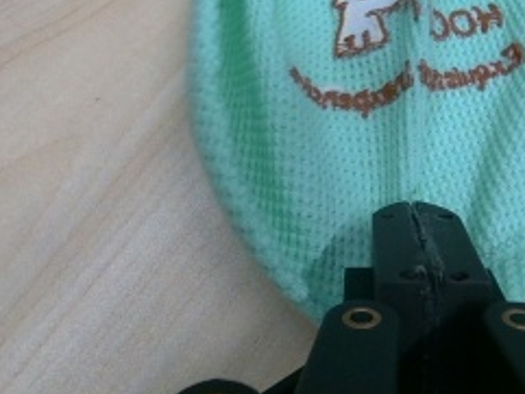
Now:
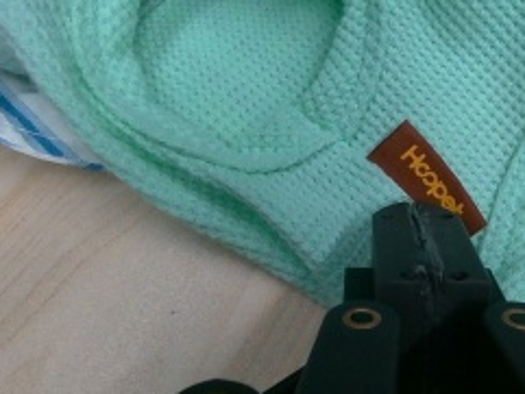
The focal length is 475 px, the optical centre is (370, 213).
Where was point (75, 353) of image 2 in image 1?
[5, 127]
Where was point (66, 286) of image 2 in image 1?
[2, 73]
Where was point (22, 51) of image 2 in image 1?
out of view
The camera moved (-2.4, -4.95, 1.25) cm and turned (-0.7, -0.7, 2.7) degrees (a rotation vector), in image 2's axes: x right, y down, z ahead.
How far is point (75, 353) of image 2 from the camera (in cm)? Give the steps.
Same point in image 1: (5, 127)
Lens distortion: small
Without the rotation = (5, 127) rotated by (0.7, 0.7, -2.7) degrees = (10, 139)
Parallax in y = 139 − 353 = -214 px
Pixels from centre = 139 − 213 = -74 px
Depth = (focal length × move down − pixels from centre × move ahead) / parallax = (475 × (-4.95) − (-74) × 1.25) / (-214) = (-2351.25 − (-92.5)) / (-214) = -2258.75 / (-214) = 10.6 cm
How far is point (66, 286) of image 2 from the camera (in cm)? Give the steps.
Same point in image 1: (2, 73)
Lens distortion: small
Without the rotation = (2, 73) rotated by (0.7, 0.7, -2.7) degrees = (4, 85)
Parallax in y = 85 − 286 = -201 px
Pixels from centre = 85 − 213 = -128 px
Depth = (focal length × move down − pixels from centre × move ahead) / parallax = (475 × (-4.95) − (-128) × 1.25) / (-201) = (-2351.25 − (-160)) / (-201) = -2191.25 / (-201) = 10.9 cm
